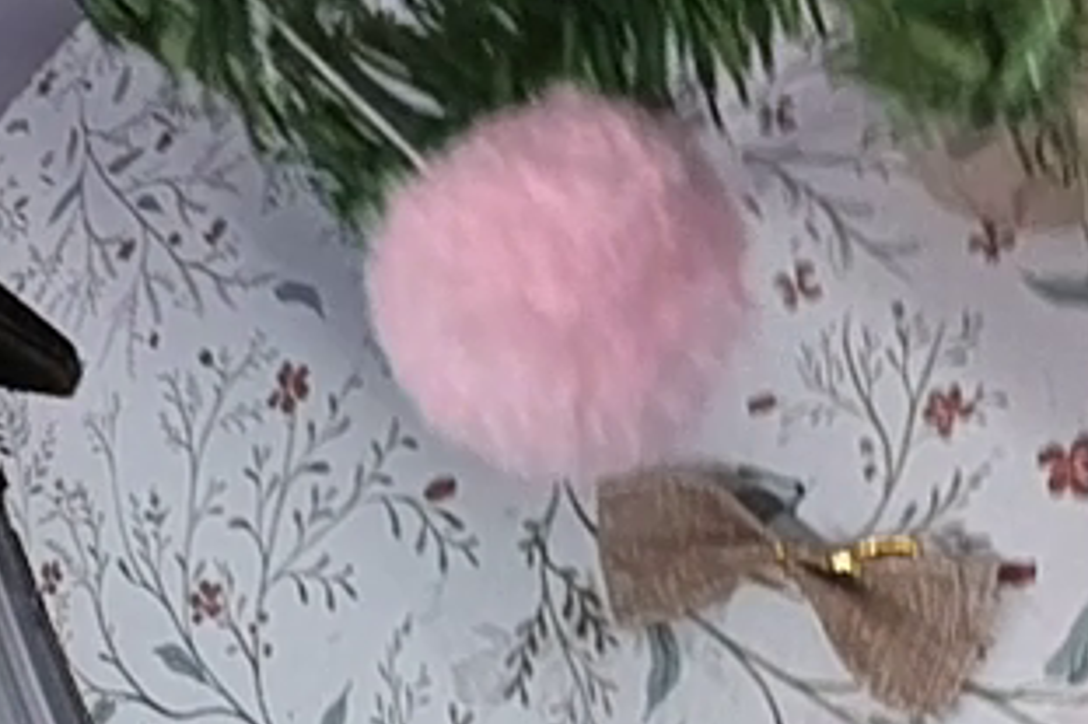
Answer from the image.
The burlap bow is placed, relative to the pink pompom, to the right in this shot.
The way the pink pompom must go, vertically in the frame, to land at the burlap bow is down.
the depth move for the pink pompom to reach the burlap bow, relative to the camera, is farther
